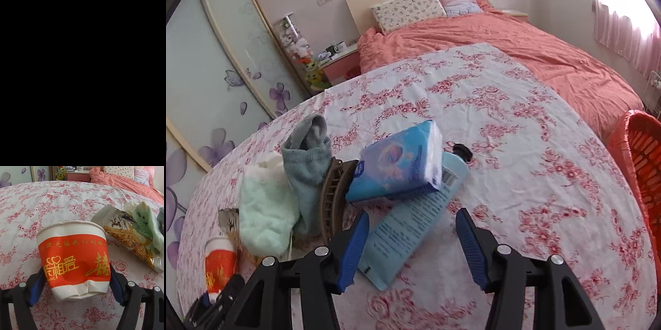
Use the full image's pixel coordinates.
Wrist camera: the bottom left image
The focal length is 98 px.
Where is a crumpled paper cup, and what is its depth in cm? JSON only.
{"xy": [73, 258], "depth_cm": 8.6}
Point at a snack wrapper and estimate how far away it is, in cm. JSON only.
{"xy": [130, 239], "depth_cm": 12.3}
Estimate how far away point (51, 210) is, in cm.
20.0
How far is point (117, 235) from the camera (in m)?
0.129
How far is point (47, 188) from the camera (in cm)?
28.3
